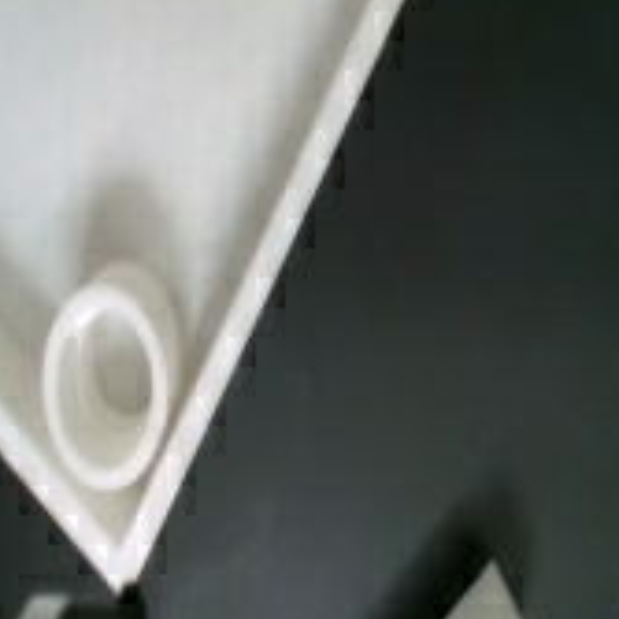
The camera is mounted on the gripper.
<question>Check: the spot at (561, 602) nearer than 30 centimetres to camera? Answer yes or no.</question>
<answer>yes</answer>
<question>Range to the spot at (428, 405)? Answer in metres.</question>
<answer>0.20 metres</answer>
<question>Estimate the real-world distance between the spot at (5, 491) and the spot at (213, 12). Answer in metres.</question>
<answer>0.11 metres</answer>
